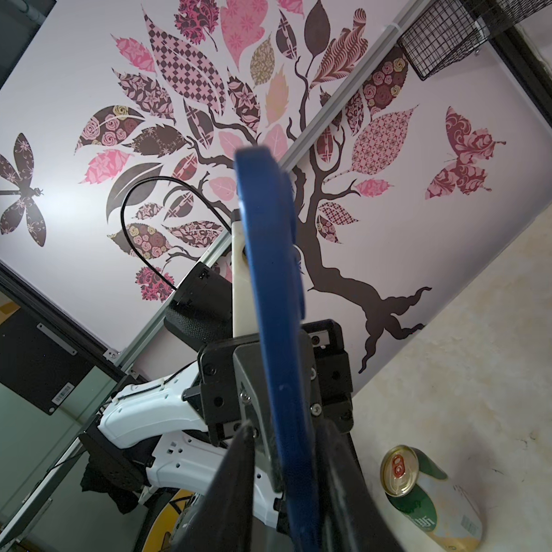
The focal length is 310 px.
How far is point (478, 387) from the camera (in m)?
0.478
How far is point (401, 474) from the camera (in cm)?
35.3
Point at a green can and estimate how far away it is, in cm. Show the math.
Position in the image: (429, 499)
Edges: (412, 521), (450, 480)
Apparent size = √((450 − 412)² + (521 − 480)²) = 56 px
Actual size ≈ 6.0 cm
Depth = focal length × actual size / apparent size = 310 × 6.0 / 56 = 33.2 cm
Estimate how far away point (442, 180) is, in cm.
66.9
